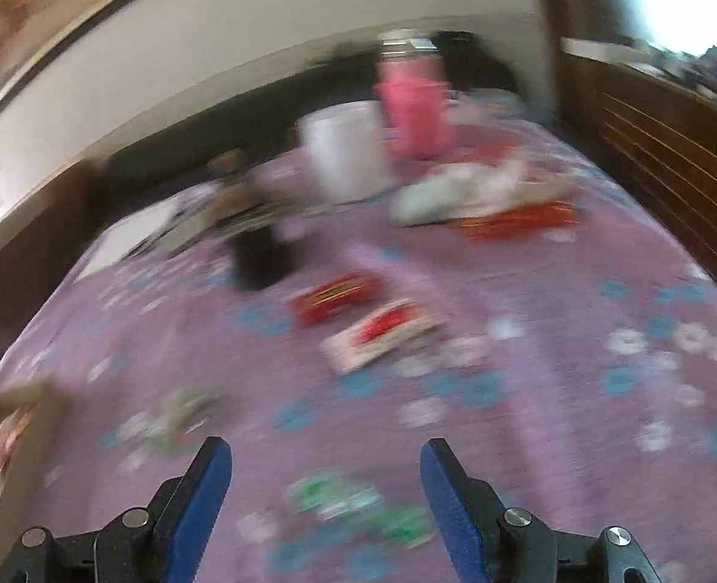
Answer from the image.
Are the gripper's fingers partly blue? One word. Yes
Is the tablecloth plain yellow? No, the tablecloth is purple with blue and white flowers.
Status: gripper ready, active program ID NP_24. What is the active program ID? NP_24
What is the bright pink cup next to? A white cylindrical container
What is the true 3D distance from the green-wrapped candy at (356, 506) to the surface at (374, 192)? Around 343 millimetres, point to point.
